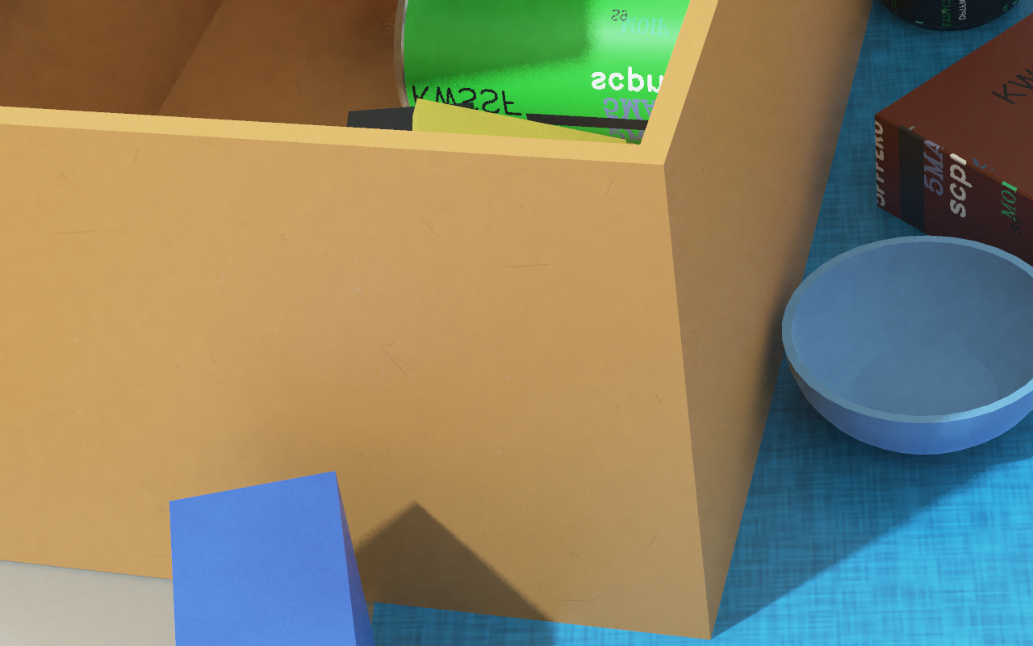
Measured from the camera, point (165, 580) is 0.747 m away.
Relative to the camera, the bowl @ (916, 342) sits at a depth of 0.780 m.
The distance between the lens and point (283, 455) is 0.697 m.
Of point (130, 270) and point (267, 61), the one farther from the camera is point (267, 61).
